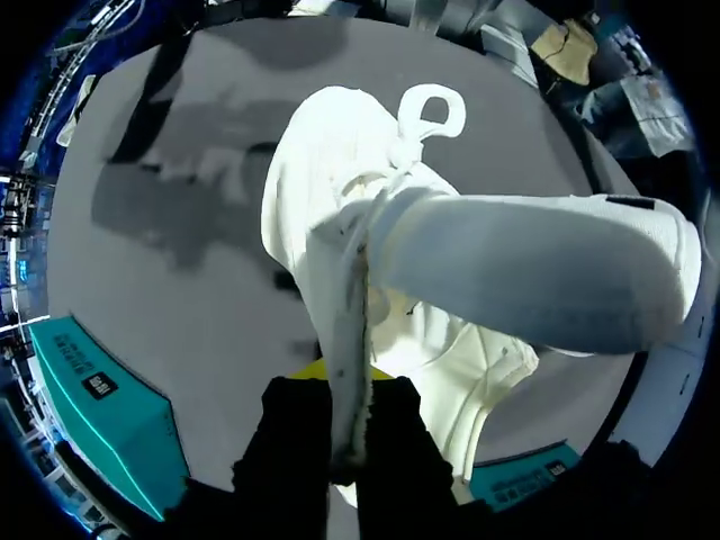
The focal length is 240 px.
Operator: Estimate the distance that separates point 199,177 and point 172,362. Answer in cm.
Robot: 24 cm
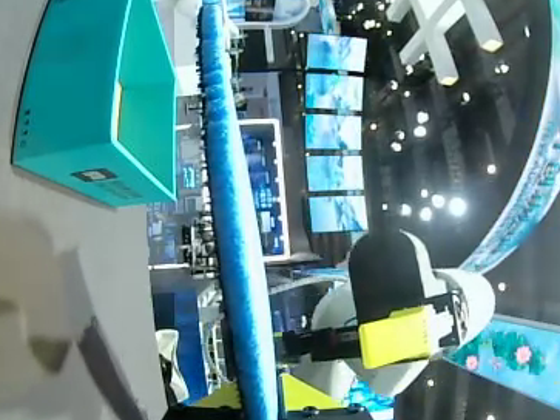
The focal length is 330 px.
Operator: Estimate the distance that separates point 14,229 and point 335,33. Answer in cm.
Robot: 785 cm
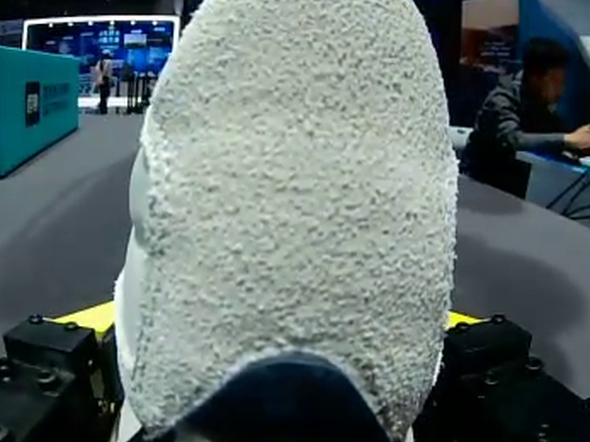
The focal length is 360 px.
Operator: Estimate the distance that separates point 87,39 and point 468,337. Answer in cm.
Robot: 585 cm
